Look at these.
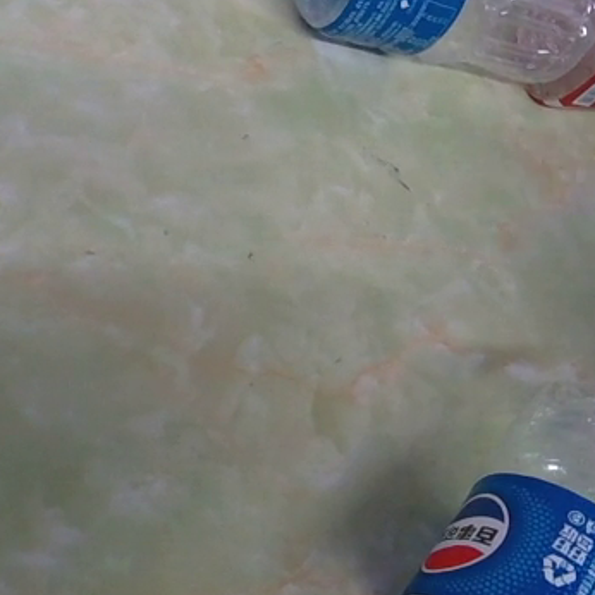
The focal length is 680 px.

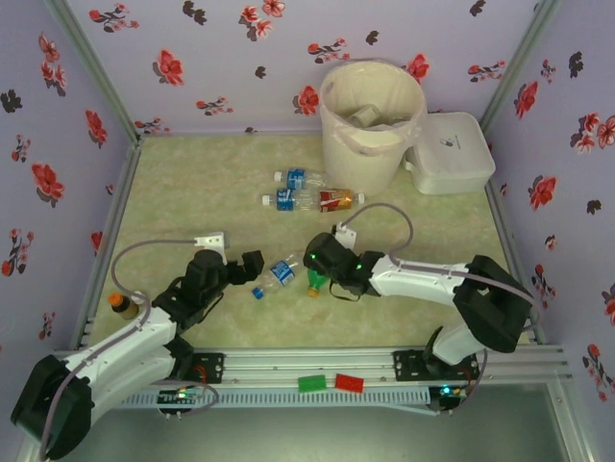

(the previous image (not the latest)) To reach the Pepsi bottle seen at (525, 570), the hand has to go right.
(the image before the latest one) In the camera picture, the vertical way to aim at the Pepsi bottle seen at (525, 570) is down.
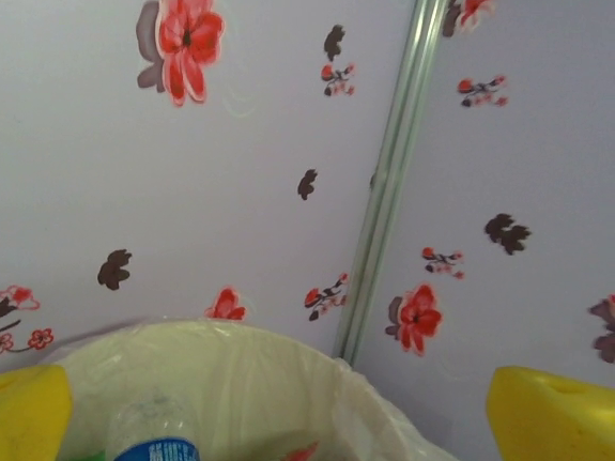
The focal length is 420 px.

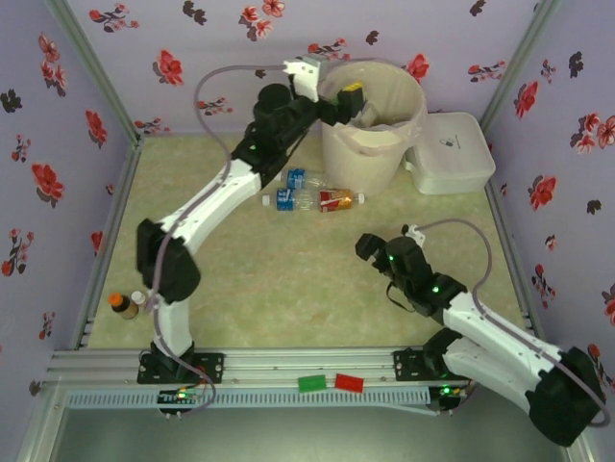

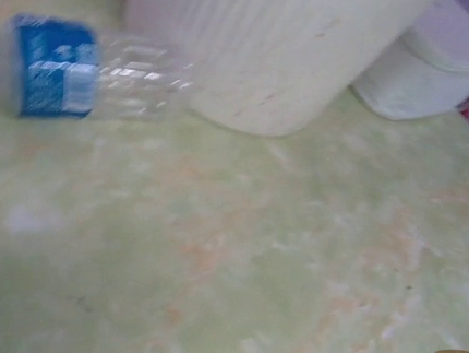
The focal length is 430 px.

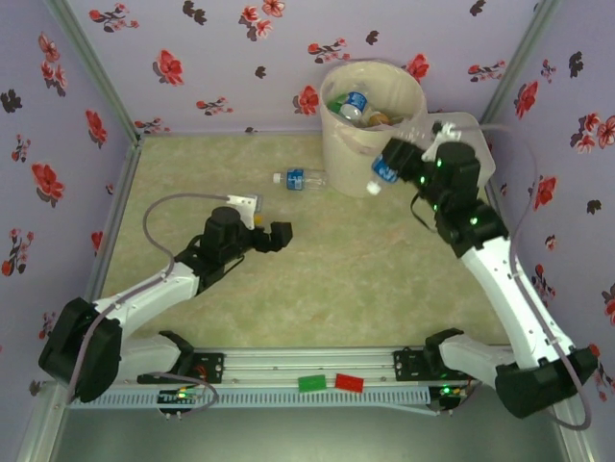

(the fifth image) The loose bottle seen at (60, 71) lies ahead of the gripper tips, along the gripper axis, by 197 mm.
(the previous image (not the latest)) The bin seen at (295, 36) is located 261 mm from the end effector's fingertips.
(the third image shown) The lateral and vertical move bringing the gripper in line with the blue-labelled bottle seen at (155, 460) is 71 mm to the left and 164 mm down.
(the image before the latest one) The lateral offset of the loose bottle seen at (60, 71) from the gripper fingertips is 94 mm to the left.
